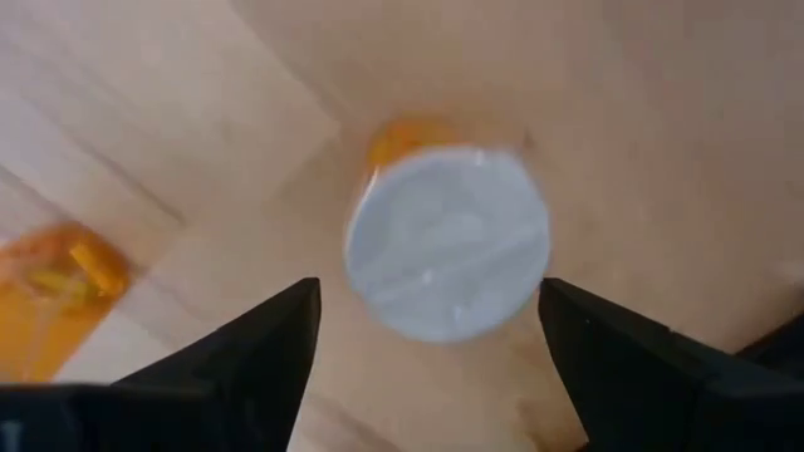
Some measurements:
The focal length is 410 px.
Looking at this frame, how far are the fingertips from the white cap at pixel (447,244) (millimetres)? No need to be exact. Just the number.
25
